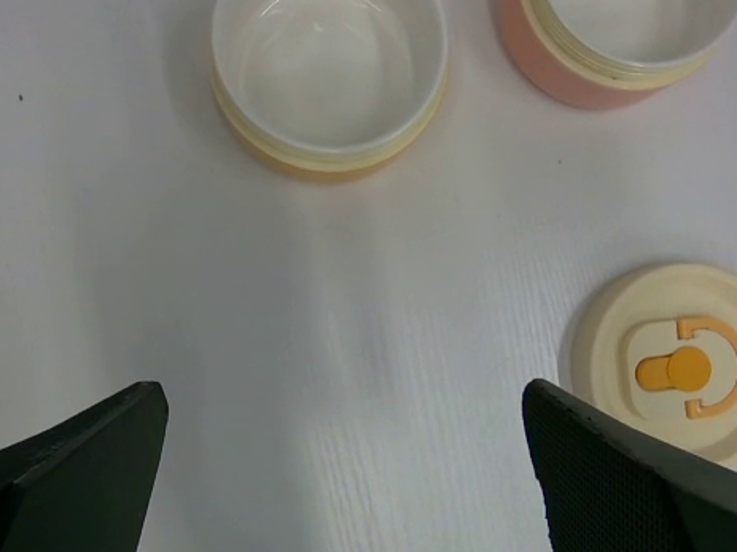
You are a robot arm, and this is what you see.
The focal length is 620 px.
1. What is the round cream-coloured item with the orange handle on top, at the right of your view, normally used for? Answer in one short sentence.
It is normally used as a lid to cover a container.
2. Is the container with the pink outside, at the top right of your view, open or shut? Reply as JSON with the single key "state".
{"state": "open"}
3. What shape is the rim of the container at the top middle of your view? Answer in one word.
Round
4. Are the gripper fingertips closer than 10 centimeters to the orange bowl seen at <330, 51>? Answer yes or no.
no
